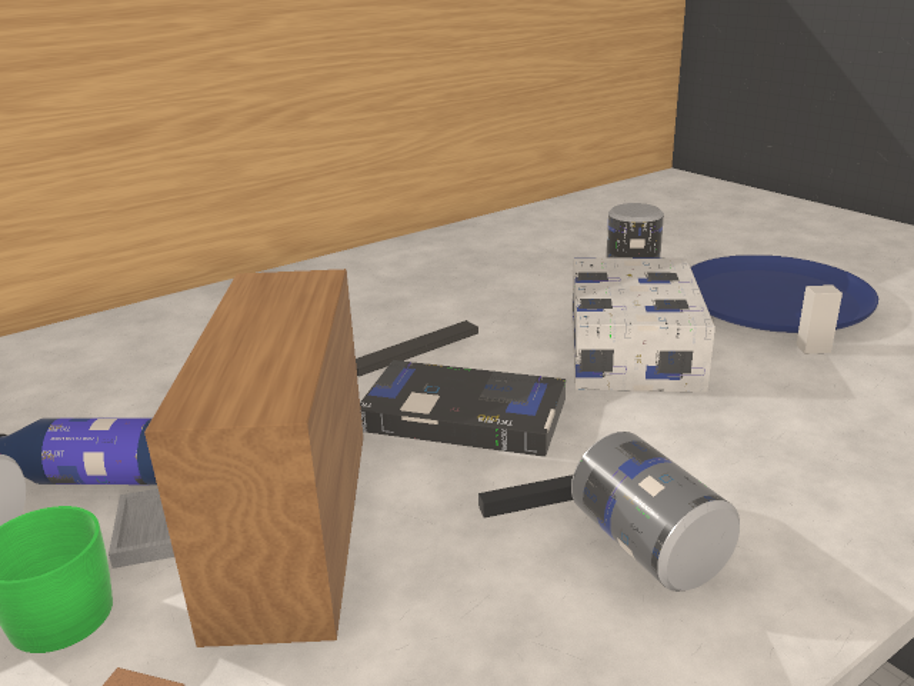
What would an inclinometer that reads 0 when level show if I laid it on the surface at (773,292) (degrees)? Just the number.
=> 0
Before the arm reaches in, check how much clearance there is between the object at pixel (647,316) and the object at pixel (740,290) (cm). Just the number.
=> 1.1
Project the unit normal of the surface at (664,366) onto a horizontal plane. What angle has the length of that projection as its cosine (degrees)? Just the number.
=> 0
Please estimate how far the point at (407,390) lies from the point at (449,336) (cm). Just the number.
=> 15.8
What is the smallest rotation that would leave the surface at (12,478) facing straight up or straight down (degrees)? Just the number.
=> 90
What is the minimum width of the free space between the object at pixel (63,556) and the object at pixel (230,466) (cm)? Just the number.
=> 6.6
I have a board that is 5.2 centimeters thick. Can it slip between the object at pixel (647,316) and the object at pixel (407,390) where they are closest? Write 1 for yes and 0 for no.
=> 0
